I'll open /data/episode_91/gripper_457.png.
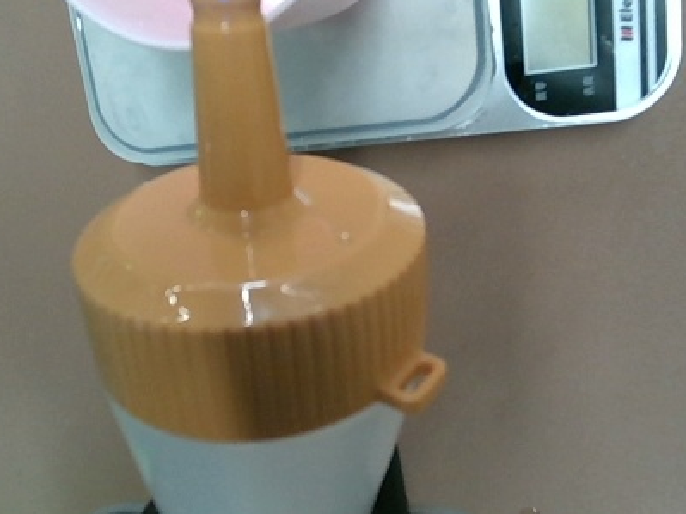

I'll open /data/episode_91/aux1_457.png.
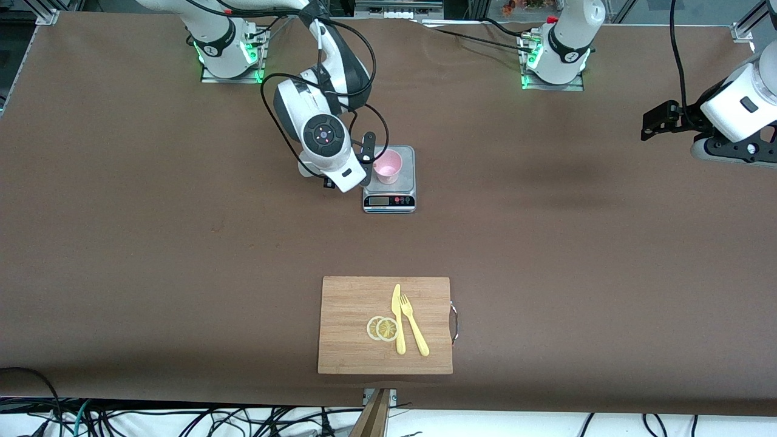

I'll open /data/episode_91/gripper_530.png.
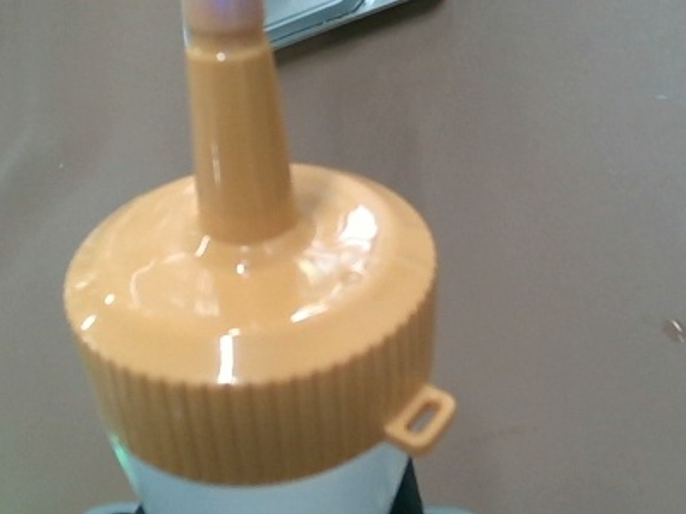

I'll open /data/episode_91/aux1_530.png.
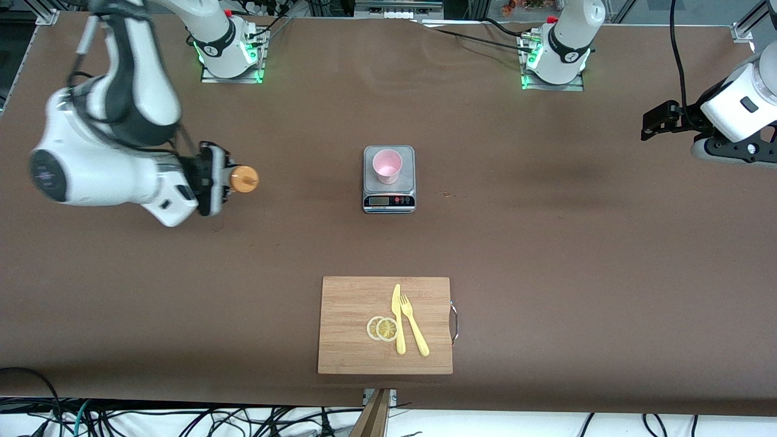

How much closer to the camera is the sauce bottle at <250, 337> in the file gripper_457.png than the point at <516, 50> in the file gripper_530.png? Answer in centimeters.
34
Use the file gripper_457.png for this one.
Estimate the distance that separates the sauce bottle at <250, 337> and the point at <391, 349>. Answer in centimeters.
2
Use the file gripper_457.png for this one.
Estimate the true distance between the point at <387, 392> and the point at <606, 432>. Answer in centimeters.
20
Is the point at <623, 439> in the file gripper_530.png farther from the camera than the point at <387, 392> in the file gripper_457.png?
yep
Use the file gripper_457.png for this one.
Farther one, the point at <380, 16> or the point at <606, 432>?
point at <606, 432>
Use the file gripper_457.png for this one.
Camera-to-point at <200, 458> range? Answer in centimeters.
9
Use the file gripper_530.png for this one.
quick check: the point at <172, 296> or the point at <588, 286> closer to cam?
point at <172, 296>
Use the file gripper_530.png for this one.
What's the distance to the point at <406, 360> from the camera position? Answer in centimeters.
9
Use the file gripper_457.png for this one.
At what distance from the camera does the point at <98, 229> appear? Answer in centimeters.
9
